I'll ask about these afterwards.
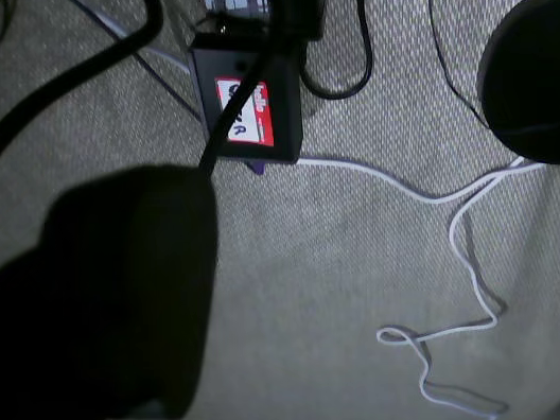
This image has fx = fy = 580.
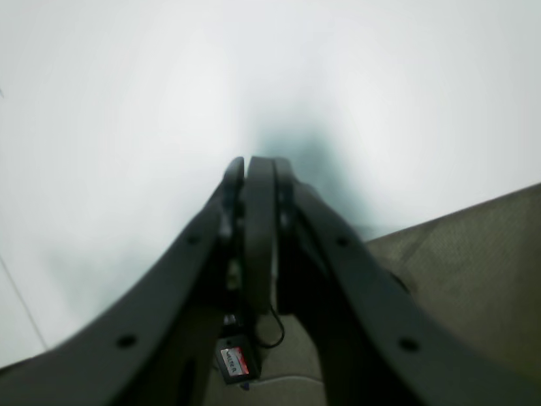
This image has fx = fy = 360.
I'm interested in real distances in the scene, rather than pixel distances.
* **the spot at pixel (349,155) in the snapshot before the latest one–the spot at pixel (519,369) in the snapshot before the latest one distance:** 0.605 metres
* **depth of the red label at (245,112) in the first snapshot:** 0.600 metres
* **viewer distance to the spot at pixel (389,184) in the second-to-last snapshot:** 0.758 metres
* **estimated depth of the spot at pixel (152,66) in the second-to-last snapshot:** 0.696 metres
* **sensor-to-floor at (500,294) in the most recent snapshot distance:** 0.881 metres
